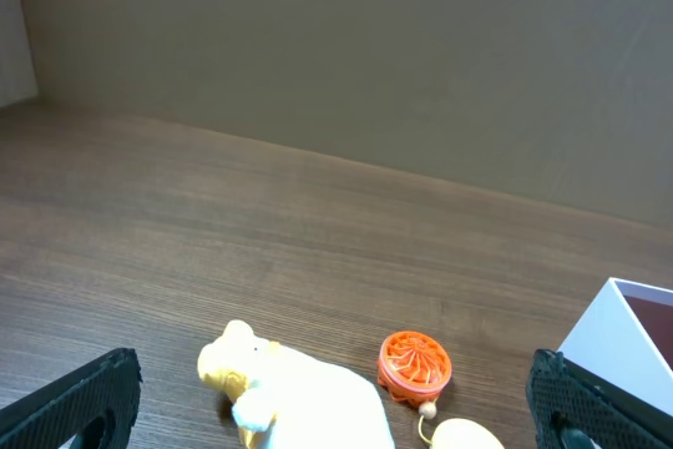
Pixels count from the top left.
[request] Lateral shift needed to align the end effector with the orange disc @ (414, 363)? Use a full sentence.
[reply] The horizontal offset in the image from the tool tip to the orange disc @ (414, 363) is 0.055 meters to the right.
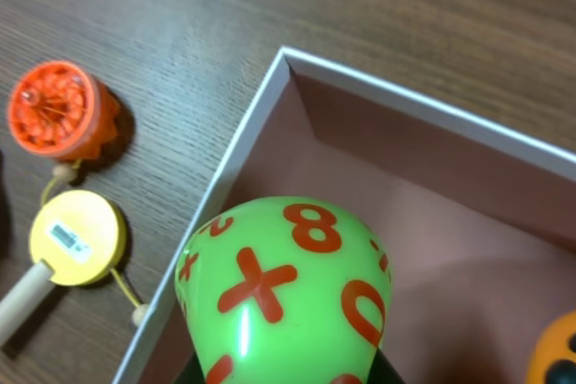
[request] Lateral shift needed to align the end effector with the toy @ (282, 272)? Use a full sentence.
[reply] The horizontal offset in the image from the tool tip to the toy @ (282, 272) is 0.002 meters to the left.
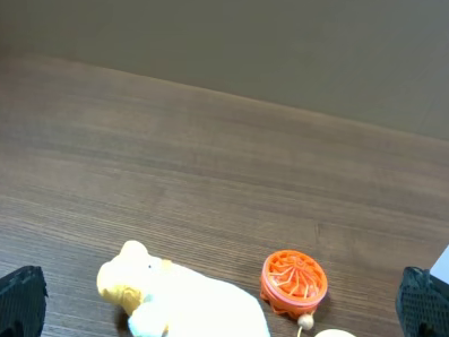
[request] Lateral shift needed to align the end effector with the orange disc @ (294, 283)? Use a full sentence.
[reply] The horizontal offset in the image from the tool tip to the orange disc @ (294, 283) is 0.055 meters to the right.
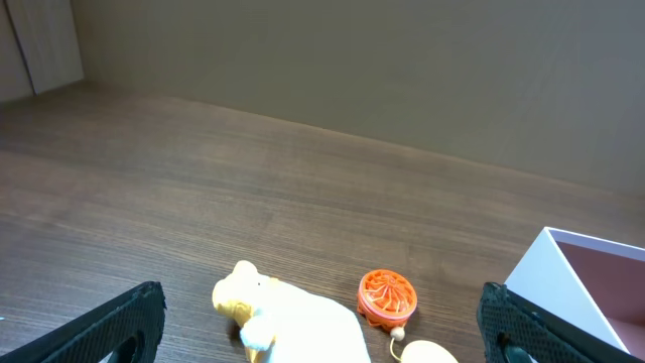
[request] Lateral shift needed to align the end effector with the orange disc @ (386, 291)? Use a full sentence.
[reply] The horizontal offset in the image from the tool tip to the orange disc @ (386, 291) is 0.056 meters to the right.
